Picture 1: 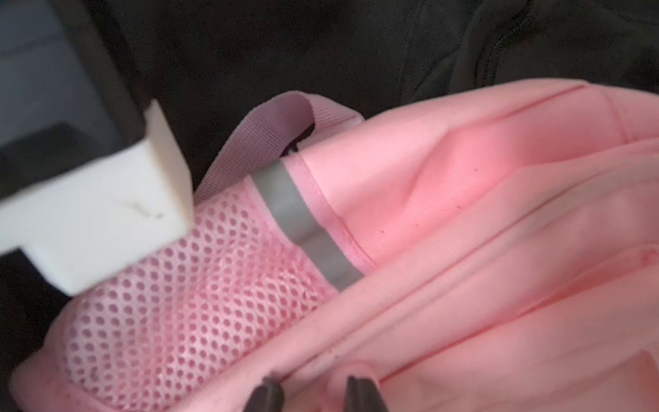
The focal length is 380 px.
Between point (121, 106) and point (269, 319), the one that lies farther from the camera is point (269, 319).
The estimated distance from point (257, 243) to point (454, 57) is 13.4 cm.
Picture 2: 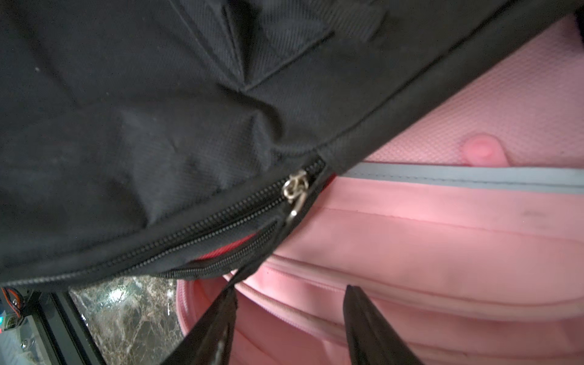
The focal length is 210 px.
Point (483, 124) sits 10.2 cm from the camera.
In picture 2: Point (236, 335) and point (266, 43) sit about 14.3 cm from each other.
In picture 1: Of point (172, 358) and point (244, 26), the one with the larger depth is point (244, 26).
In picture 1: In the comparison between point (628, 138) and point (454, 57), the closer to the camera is point (628, 138).
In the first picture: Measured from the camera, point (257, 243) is 9.5 cm away.
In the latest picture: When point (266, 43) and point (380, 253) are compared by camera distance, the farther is point (380, 253).
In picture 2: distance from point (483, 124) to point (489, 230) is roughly 4.8 cm
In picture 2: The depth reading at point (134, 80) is 9.1 cm.
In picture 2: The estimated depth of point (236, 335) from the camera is 12.1 cm.
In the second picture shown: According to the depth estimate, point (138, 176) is 8.4 cm from the camera.
